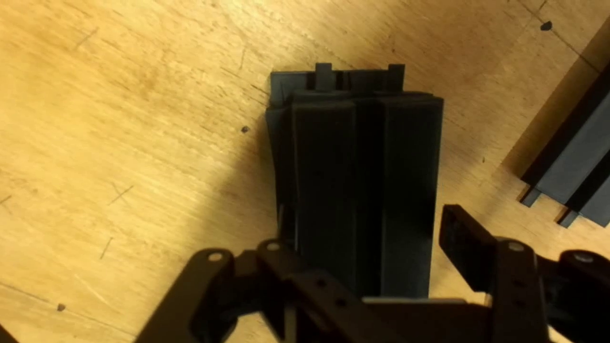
### How much distance separates the camera from the point at column 66, row 303?
22.5 cm

### How much distance separates the camera from the point at column 446, row 276?
24.4 cm

### How much distance separates the camera from the point at column 444, row 20?
18.8 cm

### How much distance separates the camera from the point at column 433, row 275?
24.3 cm

### How much distance separates the camera from the point at column 310, row 203?
15.6 cm

### How much distance separates the camera from the point at column 473, row 65?
19.8 cm

### Tell me the distance between the camera and the point at column 535, row 323.
7.9 cm

### Distance, the point at column 433, row 275 to the point at column 444, row 20?
16.3 cm

